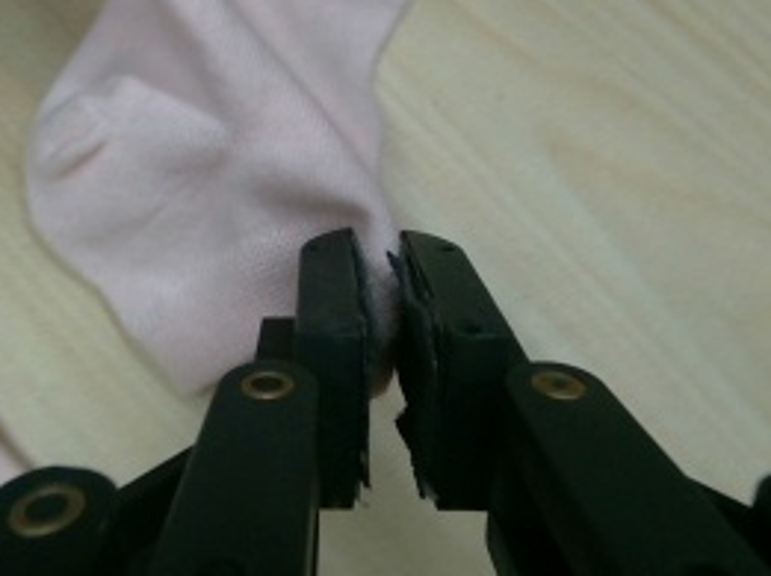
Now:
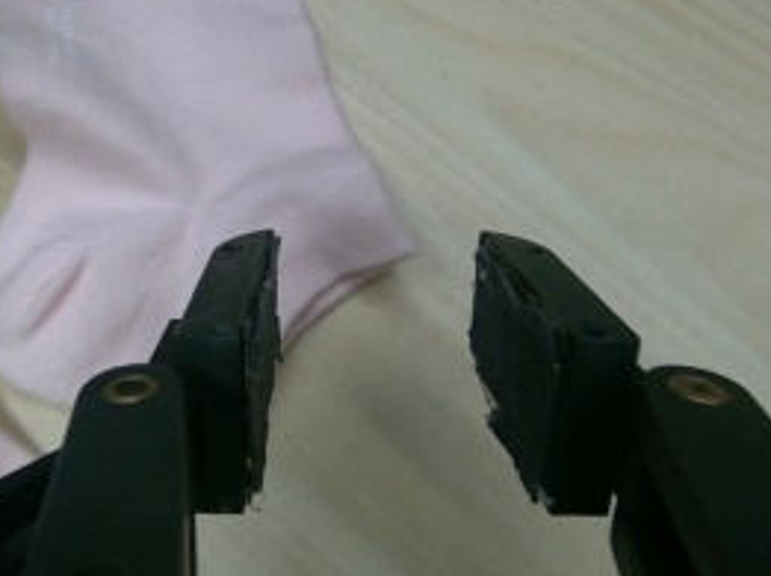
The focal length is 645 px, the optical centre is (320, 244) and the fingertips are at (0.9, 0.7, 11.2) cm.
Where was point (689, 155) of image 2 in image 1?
[737, 221]
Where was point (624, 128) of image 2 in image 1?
[676, 184]
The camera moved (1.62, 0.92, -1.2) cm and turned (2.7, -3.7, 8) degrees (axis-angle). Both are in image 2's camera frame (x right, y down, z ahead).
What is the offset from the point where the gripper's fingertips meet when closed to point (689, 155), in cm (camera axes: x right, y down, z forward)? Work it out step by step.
In image 1: (737, 221)
Lens distortion: small
With the camera's turn undone = (737, 221) rotated by (-2.7, 3.7, -8) degrees = (792, 188)
Shift in x = 792 − 689 = 103 px
Pixels from centre = 792 − 320 = 472 px
Depth = (focal length × move right − pixels from centre × move ahead) / shift = (645 × 1.62 − 472 × (-1.2)) / 103 = (1044.9 − (-566.4)) / 103 = 1611.3 / 103 = 15.6 cm
Right of the camera = (x − centre x) × depth / focal length = (689 − 320) × 15.6 / 645 = 8.9 cm
Down from the camera = (y − centre y) × depth / focal length = (155 − 244) × 15.6 / 645 = -2.2 cm
From the fingertips = (right, down, depth) − fingertips = (8.9, -2.2, 15.6) − (0.9, 0.7, 11.2) = (8.0, -2.9, 4.4) cm
Would closing now pinch that exact spot? no
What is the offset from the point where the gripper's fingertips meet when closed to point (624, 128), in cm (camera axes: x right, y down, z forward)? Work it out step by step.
In image 1: (676, 184)
Lens distortion: small
With the camera's turn undone = (676, 184) rotated by (-2.7, 3.7, -8) degrees = (720, 159)
Shift in x = 720 − 624 = 96 px
Pixels from centre = 720 − 320 = 400 px
Depth = (focal length × move right − pixels from centre × move ahead) / shift = (645 × 1.62 − 400 × (-1.2)) / 96 = (1044.9 − (-480)) / 96 = 1524.9 / 96 = 15.9 cm
Right of the camera = (x − centre x) × depth / focal length = (624 − 320) × 15.9 / 645 = 7.5 cm
Down from the camera = (y − centre y) × depth / focal length = (128 − 244) × 15.9 / 645 = -2.9 cm
From the fingertips = (right, down, depth) − fingertips = (7.5, -2.9, 15.9) − (0.9, 0.7, 11.2) = (6.6, -3.6, 4.7) cm
Would closing now pinch that exact spot? no
